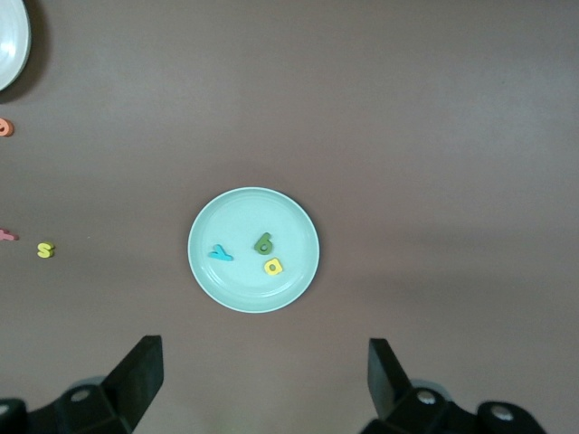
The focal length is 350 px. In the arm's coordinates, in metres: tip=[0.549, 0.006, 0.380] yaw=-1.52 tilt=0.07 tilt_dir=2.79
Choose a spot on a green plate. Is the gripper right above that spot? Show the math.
Green plate: pixel (289, 221)
Going straight down, the gripper lands at: (288, 213)
Error right in the image ≈ 0.001 m
Error up in the image ≈ -0.013 m
Image right, in the arm's axes = (cos(yaw), sin(yaw)) = (cos(-1.52), sin(-1.52)) = (0.051, -0.999)
Image up, in the arm's axes = (-sin(yaw), cos(yaw)) = (0.999, 0.051)
Move = error right · image right + error up · image up = 0.001 · (0.051, -0.999) + (-0.013) · (0.999, 0.051) = (-0.013, -0.002) m
Goal = tip + move = (0.549, 0.006) + (-0.013, -0.002) = (0.536, 0.004) m
Length of the move = √((-0.013)² + (-0.002)²) = 0.013 m
Lined up (within 0.02 m)? 0.013 < 0.02, so yes
